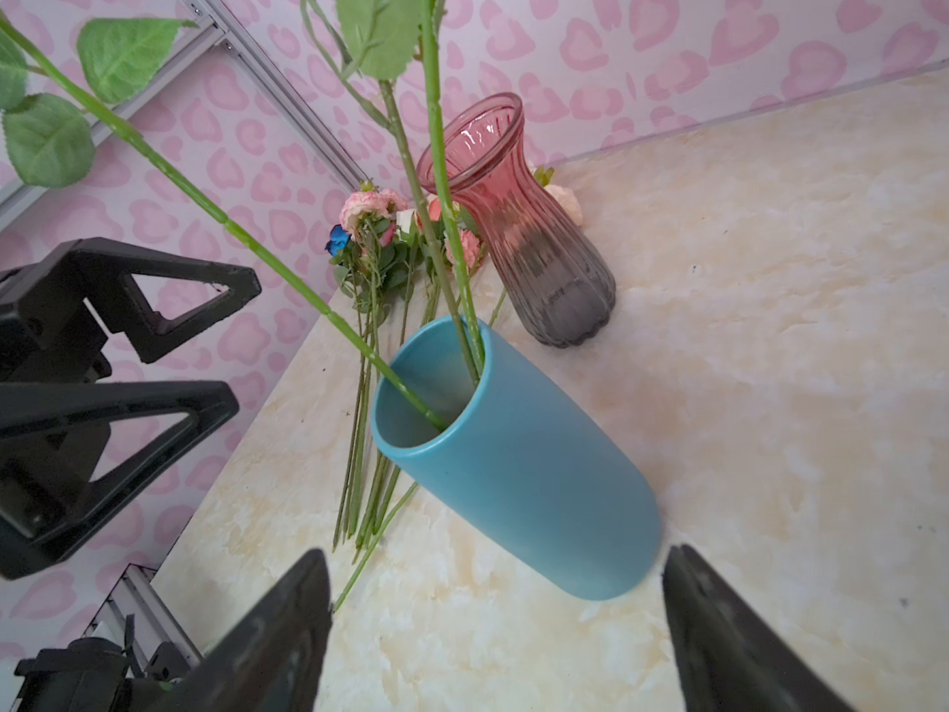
Query: If the picture were flipped upside down, would the thin green stem @ 430,52 be below the blue vase @ 526,468?
Result: yes
Query: In pixel coordinates where y counts downward from the top row, which of the blue vase @ 526,468 or the thin green stem @ 430,52 has the larger y value?
Result: the blue vase
